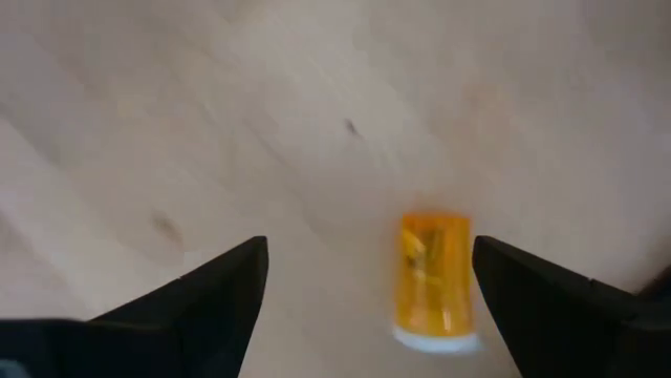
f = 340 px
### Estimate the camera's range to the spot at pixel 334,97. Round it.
~20 cm

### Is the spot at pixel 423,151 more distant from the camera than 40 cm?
no

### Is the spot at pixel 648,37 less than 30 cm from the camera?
yes

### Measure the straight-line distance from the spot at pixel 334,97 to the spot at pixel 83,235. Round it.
~18 cm

